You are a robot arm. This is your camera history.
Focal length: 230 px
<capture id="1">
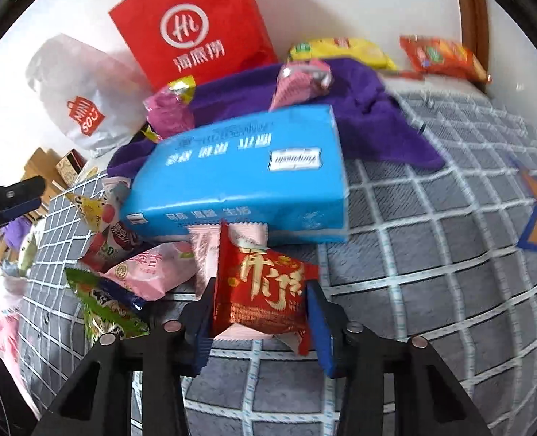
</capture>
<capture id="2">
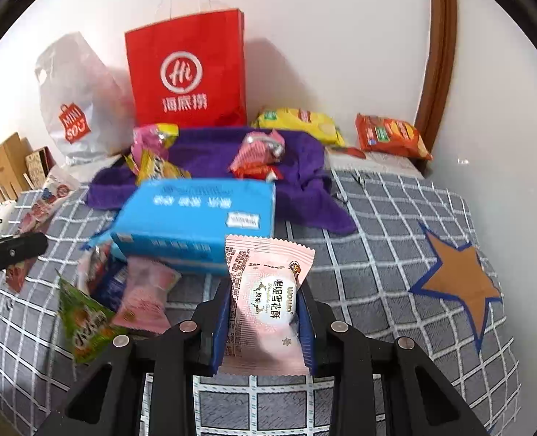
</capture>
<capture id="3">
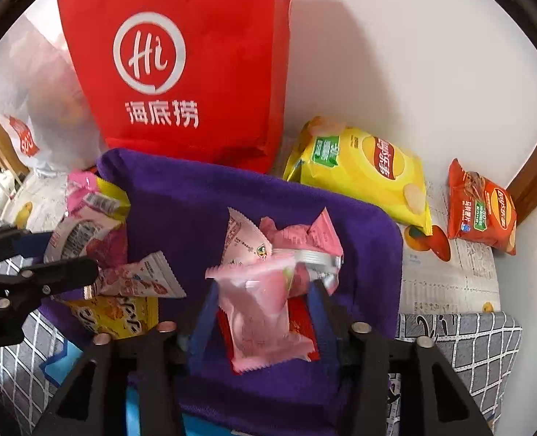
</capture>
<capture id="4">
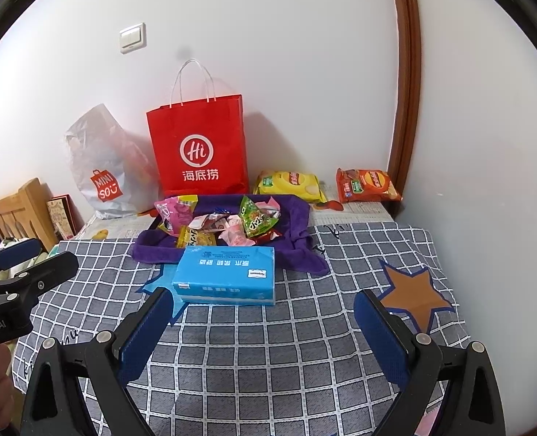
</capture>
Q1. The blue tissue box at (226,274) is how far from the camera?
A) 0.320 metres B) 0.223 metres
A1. A)

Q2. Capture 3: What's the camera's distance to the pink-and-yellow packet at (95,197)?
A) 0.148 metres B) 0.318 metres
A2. A)

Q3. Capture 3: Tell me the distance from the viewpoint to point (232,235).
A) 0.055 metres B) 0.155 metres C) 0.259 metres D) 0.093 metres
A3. B)

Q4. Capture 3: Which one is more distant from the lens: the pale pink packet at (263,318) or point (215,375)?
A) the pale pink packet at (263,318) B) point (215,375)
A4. B)

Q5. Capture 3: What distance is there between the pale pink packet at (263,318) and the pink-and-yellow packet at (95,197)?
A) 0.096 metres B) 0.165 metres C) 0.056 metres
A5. B)

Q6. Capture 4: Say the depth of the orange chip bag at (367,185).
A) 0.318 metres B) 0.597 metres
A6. B)

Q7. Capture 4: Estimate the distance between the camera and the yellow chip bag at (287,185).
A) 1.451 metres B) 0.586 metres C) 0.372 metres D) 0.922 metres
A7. B)

